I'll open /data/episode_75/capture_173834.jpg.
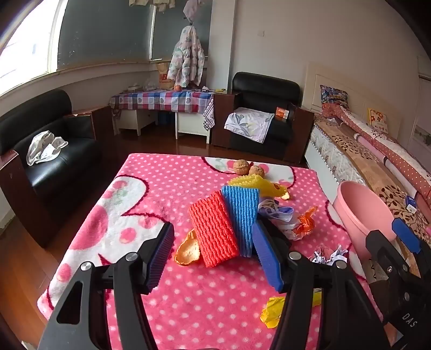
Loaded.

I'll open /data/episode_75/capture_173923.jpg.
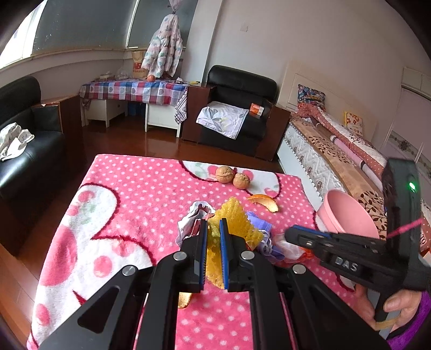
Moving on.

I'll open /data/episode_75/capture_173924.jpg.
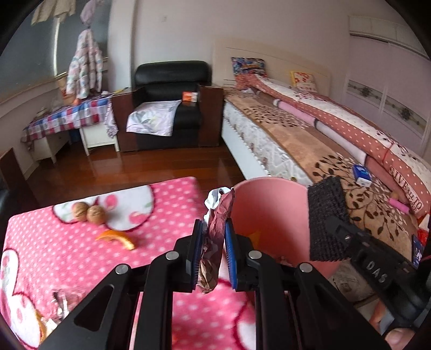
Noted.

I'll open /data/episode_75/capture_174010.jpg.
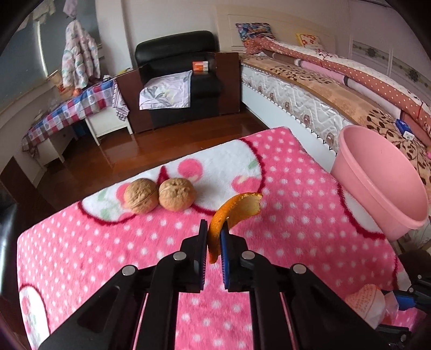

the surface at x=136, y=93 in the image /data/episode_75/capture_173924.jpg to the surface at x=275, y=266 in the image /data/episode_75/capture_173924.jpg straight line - 5 ft
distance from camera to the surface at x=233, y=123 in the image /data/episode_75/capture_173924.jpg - 4 ft
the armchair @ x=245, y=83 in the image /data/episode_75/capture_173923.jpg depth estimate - 5 ft
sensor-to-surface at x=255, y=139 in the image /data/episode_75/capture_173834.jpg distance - 5 ft
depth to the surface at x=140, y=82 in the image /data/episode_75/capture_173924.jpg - 5 ft
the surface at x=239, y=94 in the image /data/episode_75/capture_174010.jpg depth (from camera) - 4 ft
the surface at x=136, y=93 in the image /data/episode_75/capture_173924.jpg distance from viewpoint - 4 ft
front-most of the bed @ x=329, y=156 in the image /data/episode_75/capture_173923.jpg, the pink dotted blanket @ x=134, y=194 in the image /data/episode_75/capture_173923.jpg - The pink dotted blanket
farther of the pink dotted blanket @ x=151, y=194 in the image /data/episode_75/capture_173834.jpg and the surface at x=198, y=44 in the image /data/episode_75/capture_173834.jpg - The surface at x=198, y=44 in the image /data/episode_75/capture_173834.jpg
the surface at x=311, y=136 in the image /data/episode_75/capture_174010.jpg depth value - 2 ft
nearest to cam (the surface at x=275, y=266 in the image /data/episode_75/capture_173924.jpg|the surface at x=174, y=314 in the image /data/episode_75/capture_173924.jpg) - The surface at x=275, y=266 in the image /data/episode_75/capture_173924.jpg
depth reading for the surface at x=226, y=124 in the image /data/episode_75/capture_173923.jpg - 4 ft
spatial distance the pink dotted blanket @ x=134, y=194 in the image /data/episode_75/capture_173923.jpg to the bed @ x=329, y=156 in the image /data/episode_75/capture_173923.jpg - 3 ft
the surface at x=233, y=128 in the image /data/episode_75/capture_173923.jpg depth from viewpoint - 4 ft
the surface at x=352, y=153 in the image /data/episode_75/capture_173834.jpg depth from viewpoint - 2 ft
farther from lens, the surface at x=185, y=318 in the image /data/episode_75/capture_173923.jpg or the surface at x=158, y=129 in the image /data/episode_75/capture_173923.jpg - The surface at x=158, y=129 in the image /data/episode_75/capture_173923.jpg
